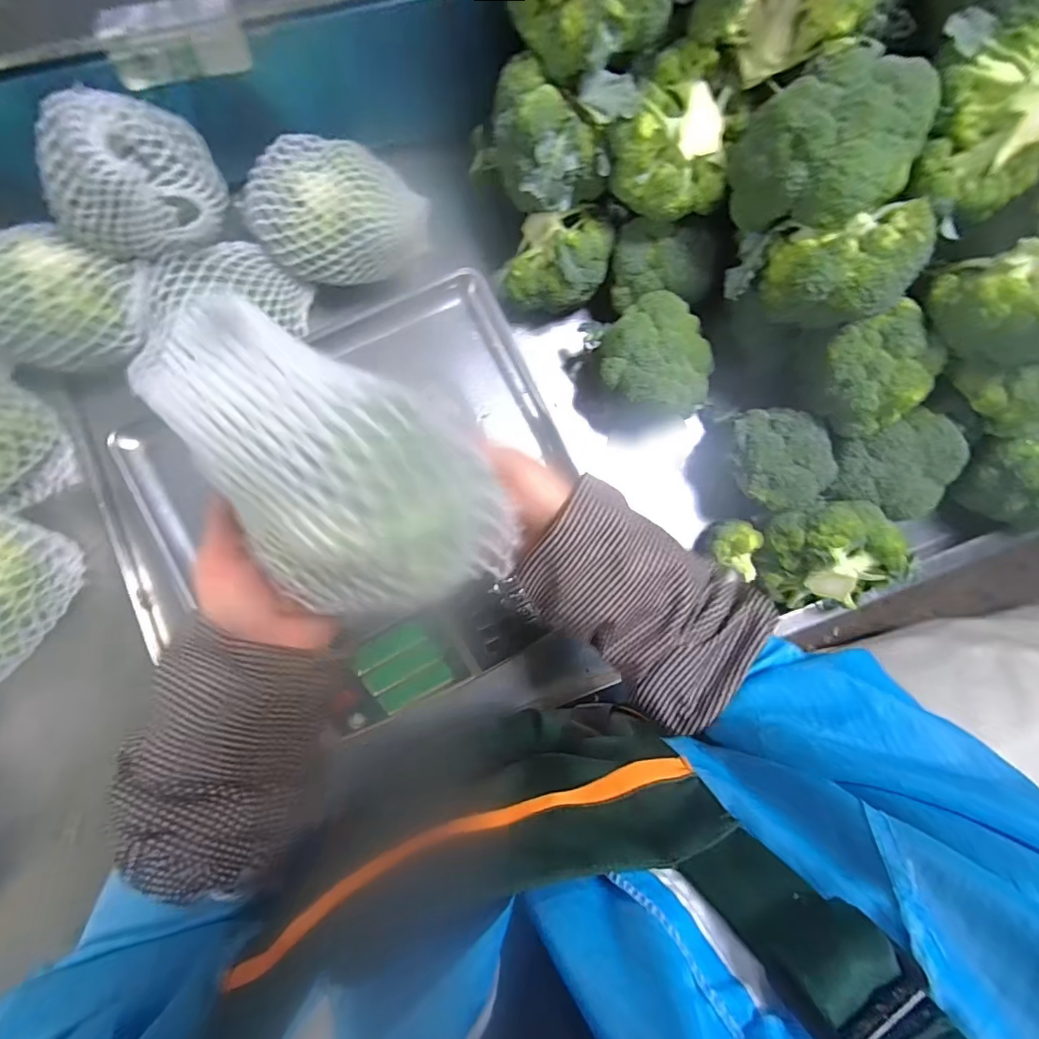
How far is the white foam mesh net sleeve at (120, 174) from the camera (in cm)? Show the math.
Endpoints: (39, 176), (223, 176)
Physical size ~ 14.9 cm
Apparent size = 223 - 39 = 184 px
Focal length ~ 500 px
Depth = focal length * physical size / apparent size = 500 * 14.9 / 184 = 40.5 cm
